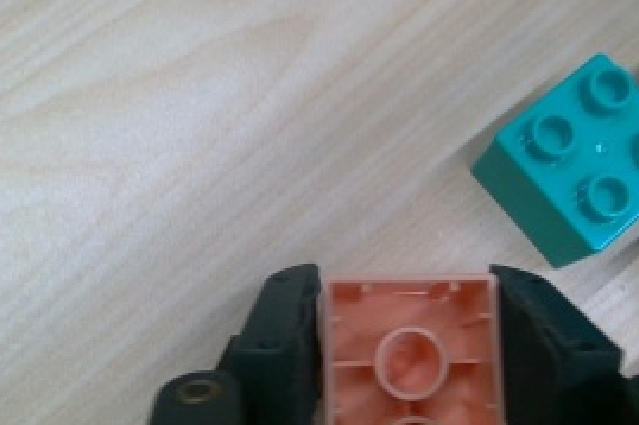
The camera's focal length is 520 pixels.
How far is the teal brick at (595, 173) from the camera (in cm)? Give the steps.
Real size ≈ 3.1 cm
Opposite edges: (536, 103), (634, 219)
Apparent size = √((634 - 536)² + (219 - 103)²) = 152 px
Depth = focal length · real size / apparent size = 520 · 3.1 / 152 = 10.6 cm
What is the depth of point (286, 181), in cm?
12.0
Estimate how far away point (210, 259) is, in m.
0.12
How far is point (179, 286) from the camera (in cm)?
11.5
